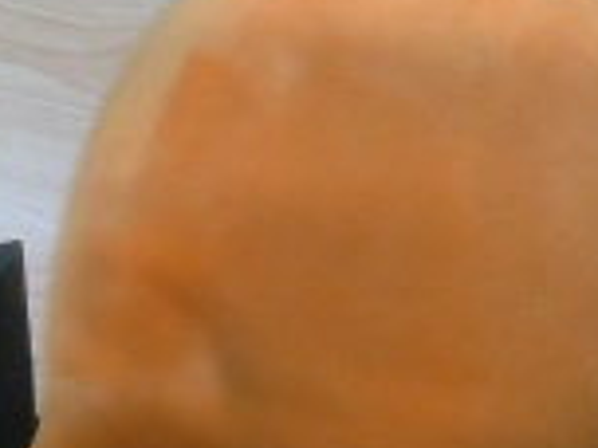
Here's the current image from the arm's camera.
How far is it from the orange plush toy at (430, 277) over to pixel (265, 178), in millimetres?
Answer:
About 23 mm
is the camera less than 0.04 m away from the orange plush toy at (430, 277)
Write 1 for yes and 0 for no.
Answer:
0
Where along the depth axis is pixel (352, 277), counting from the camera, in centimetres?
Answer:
About 9.0 cm
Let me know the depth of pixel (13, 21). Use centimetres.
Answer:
About 24.8 cm
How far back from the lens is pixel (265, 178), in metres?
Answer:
About 0.099 m
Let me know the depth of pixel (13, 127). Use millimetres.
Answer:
About 232 mm
